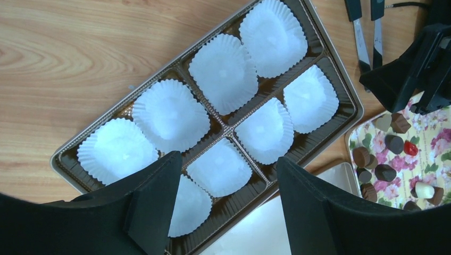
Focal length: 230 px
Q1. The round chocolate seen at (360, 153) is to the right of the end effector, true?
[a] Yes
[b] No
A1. [a] Yes

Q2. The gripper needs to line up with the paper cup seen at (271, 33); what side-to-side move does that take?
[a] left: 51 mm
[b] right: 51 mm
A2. [b] right: 51 mm

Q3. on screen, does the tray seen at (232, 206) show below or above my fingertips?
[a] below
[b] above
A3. [a] below

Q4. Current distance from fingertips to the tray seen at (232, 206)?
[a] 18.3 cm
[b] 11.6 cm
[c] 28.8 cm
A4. [a] 18.3 cm

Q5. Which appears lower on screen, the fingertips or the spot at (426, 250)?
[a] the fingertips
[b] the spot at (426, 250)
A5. [b] the spot at (426, 250)

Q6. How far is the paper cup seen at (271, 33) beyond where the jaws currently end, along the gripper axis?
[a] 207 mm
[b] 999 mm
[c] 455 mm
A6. [a] 207 mm

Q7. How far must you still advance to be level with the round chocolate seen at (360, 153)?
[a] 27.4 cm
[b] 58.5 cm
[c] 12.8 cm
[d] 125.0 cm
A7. [c] 12.8 cm

